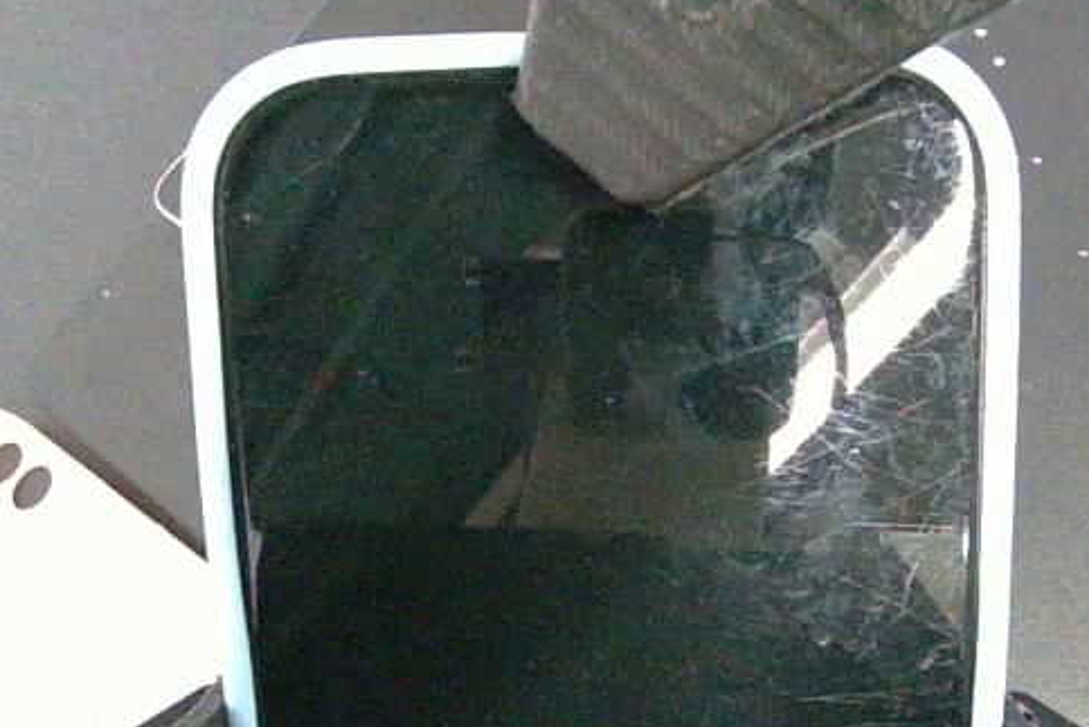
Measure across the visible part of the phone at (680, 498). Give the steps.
Real span ≈ 7.3 cm
Endpoints: (205, 498), (1011, 498)
Span in pixels = 1011 − 205 = 806 px
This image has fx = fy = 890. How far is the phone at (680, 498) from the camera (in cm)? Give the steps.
Depth = focal length × real span ÷ span in pixels = 890 × 7.3 ÷ 806 = 8.1 cm
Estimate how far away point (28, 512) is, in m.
0.286
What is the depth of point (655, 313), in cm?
7.8
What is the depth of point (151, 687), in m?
0.255
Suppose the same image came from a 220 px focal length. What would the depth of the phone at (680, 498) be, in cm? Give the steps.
Depth = focal length × real span ÷ span in pixels = 220 × 7.3 ÷ 806 = 2.0 cm
